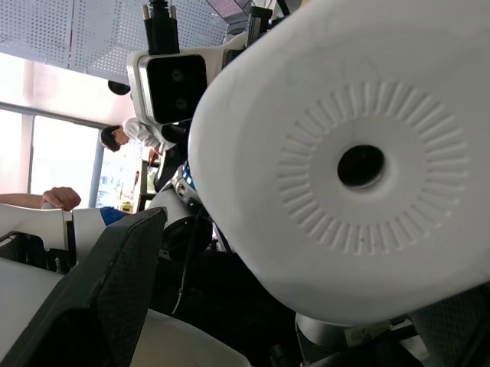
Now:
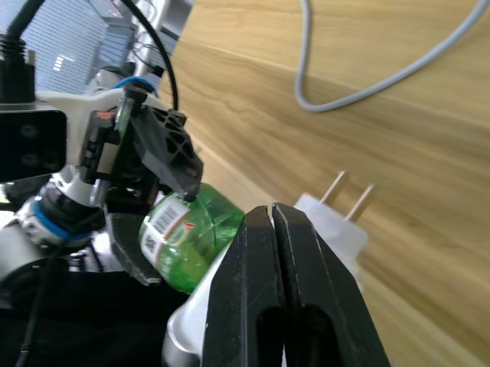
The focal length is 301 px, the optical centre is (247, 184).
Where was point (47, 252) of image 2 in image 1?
[194, 211]
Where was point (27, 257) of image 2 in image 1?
[180, 214]
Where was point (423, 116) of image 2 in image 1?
out of view
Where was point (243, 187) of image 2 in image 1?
hidden
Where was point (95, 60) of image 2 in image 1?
hidden
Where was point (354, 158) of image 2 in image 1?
out of view
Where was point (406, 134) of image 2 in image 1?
out of view
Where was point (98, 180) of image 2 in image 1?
hidden
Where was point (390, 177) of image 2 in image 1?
out of view
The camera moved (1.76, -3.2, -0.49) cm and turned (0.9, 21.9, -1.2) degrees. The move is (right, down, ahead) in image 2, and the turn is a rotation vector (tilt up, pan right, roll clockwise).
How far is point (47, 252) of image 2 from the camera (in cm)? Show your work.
Same point in image 1: (194, 211)
Lens distortion: small
Corrected for the turn = (194, 211) rotated by (-0.9, -21.9, 1.2) degrees = (59, 218)
Parallax in y = 218 - 252 = -34 px
Pixels from centre = 218 - 184 = 34 px
Depth = (focal length · move down - pixels from centre · move ahead) / parallax = (301 · (-3.2) - 34 · (-0.49)) / (-34) = (-963.2 - (-16.66)) / (-34) = -946.54 / (-34) = 27.8 cm
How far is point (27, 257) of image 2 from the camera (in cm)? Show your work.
Same point in image 1: (180, 214)
Lens distortion: small
Corrected for the turn = (180, 214) rotated by (-0.9, -21.9, 1.2) degrees = (39, 222)
Parallax in y = 222 - 257 = -35 px
Pixels from centre = 222 - 184 = 38 px
Depth = (focal length · move down - pixels from centre · move ahead) / parallax = (301 · (-3.2) - 38 · (-0.49)) / (-35) = (-963.2 - (-18.62)) / (-35) = -944.58 / (-35) = 27.0 cm
